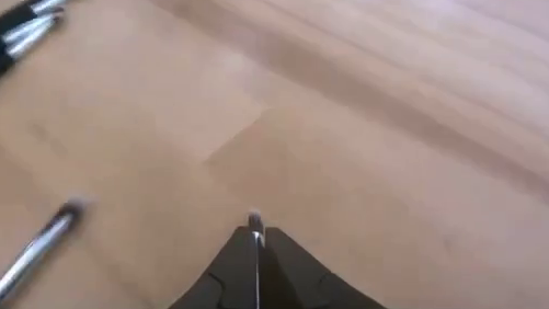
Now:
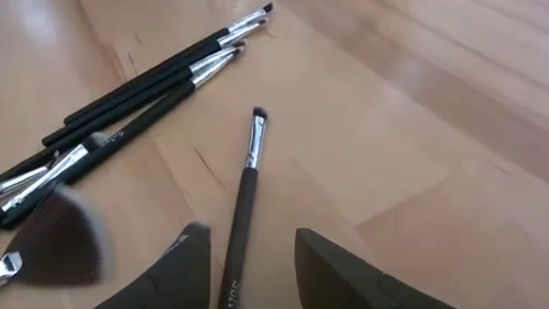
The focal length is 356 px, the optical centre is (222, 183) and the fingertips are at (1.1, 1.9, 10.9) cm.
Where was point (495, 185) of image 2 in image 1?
[309, 112]
